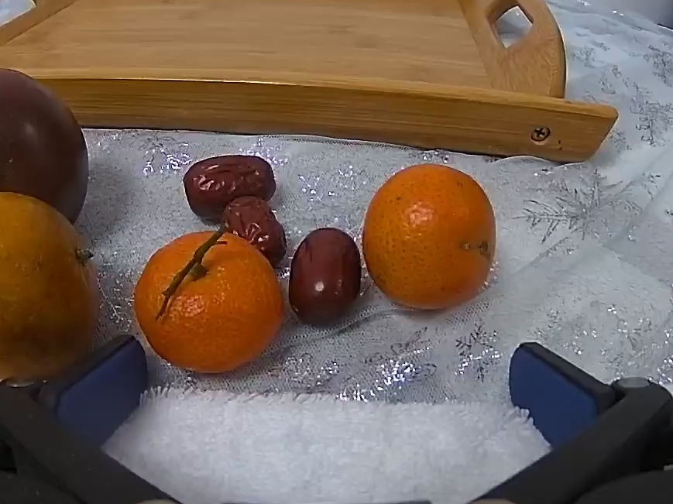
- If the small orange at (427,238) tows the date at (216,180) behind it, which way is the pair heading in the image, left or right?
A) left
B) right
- B
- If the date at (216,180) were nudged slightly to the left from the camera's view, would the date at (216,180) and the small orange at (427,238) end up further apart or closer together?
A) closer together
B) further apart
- B
